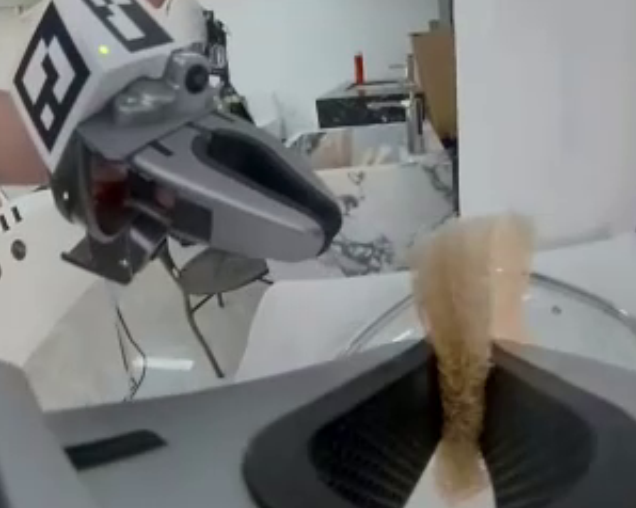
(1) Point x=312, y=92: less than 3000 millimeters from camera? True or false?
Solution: False.
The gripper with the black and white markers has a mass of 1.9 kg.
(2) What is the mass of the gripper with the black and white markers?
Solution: Its mass is 1.9 kg.
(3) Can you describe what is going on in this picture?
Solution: A gripper in the foreground is holding a tan, brush-like bundle between its dark jaws, above a white surface with a clear, curved-rim object on it. A second grey gripper with black and white square markers reaches in from the left. Behind them are a chair, a marble-patterned surface and white walls.
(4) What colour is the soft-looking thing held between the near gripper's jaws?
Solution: It is a light tan or beige colour.
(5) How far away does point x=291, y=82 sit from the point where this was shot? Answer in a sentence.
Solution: Measured from the camera, point x=291, y=82 is 3828 millimeters away.
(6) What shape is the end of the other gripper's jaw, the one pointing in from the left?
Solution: It tapers to a rounded tip.
